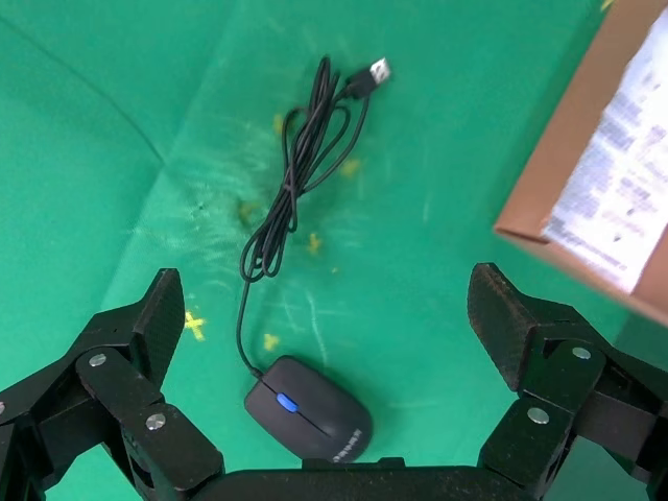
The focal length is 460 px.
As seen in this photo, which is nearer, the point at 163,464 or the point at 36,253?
the point at 163,464

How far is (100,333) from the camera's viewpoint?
10.6 centimetres

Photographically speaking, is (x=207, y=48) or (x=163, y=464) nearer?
(x=163, y=464)

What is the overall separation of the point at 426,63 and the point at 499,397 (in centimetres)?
28.9

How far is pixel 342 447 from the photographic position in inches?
13.05

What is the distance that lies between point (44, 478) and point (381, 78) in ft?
0.931

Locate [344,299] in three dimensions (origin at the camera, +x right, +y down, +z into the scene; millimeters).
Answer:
(7, 36, 340)

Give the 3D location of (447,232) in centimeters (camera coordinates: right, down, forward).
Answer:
(8.6, -1.4, 35.7)

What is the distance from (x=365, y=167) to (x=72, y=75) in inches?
7.45

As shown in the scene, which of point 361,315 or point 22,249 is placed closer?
point 22,249

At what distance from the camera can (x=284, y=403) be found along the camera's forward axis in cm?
32.1

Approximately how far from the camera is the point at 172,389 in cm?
30.9

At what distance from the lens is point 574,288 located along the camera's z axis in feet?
1.354

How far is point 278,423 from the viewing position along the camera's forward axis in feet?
1.061

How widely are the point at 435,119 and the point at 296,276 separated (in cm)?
14.8

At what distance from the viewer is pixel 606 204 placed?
397 millimetres

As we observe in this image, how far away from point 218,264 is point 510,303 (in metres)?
0.212

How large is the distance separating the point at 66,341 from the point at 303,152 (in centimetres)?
19.2

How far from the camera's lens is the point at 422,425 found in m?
0.395

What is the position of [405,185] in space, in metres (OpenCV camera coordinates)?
(0.051, -0.047, 0.335)

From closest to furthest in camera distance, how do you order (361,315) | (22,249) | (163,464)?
(163,464) < (22,249) < (361,315)

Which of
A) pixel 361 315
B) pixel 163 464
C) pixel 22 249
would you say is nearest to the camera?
pixel 163 464

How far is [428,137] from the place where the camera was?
1.089 feet
